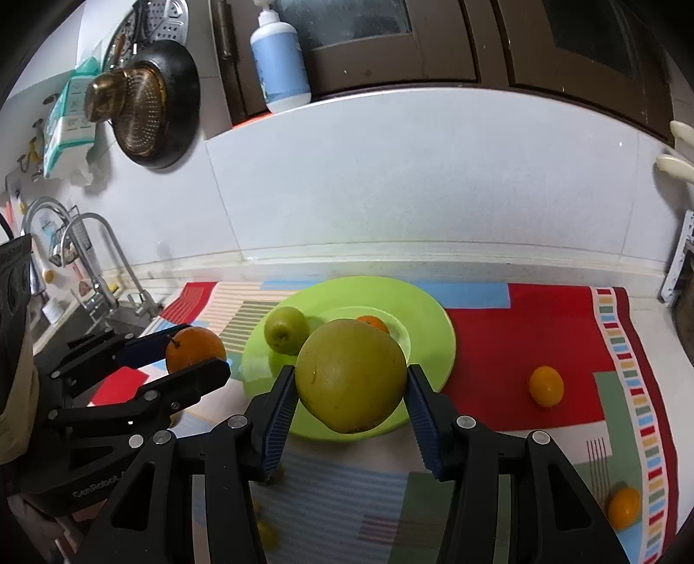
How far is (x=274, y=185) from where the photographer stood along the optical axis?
1.039ft

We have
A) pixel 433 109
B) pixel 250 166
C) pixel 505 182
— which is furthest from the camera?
pixel 250 166

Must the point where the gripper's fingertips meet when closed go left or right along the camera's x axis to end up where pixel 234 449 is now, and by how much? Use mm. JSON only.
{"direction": "left", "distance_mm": 34}

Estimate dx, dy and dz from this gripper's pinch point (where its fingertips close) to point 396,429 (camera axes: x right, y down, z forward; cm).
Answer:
(3.6, 7.1, 6.9)

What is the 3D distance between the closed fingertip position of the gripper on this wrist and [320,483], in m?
0.116

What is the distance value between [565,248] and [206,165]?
0.510 m

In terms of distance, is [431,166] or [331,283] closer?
[431,166]

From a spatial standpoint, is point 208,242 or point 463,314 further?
point 208,242

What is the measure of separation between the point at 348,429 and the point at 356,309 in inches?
8.72

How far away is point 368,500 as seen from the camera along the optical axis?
15.3 centimetres

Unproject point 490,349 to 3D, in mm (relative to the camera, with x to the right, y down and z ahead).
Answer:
(140, 51, 240)

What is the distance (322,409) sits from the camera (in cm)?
9.8

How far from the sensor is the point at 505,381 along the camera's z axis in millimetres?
209

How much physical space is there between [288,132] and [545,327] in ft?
1.216

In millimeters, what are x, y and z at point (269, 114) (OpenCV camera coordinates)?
(-104, -236, 272)

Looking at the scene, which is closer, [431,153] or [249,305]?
[431,153]

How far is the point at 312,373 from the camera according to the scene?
0.100 metres

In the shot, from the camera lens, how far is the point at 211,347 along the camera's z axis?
133 millimetres

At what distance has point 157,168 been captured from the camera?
32.6 cm

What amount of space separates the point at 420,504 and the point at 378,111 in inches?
14.03

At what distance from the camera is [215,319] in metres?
0.363

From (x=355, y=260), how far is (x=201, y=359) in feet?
0.813

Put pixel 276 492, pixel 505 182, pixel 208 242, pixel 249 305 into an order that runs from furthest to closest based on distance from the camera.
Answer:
pixel 208 242 → pixel 249 305 → pixel 505 182 → pixel 276 492

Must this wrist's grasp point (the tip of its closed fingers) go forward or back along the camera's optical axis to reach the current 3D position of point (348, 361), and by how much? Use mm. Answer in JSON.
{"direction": "back", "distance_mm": 31}

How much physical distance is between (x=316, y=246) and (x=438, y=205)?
171 millimetres

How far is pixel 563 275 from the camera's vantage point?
0.266 m

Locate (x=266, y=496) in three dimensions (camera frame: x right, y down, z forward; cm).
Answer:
(-6.6, 15.7, 16.1)
